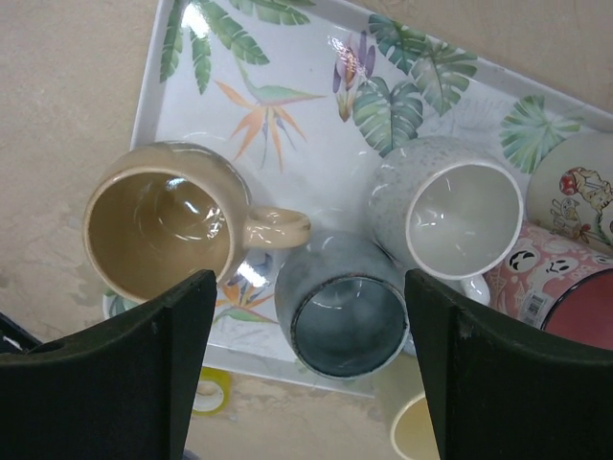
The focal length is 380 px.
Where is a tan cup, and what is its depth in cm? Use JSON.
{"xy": [158, 225], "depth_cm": 27.9}
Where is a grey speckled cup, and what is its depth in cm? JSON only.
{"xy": [460, 216], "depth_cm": 30.2}
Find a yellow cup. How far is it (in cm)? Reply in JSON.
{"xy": [417, 432], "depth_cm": 29.5}
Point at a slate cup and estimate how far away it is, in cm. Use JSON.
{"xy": [340, 310], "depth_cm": 32.6}
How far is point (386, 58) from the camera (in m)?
0.278
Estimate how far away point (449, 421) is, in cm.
10.2
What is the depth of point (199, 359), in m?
0.129
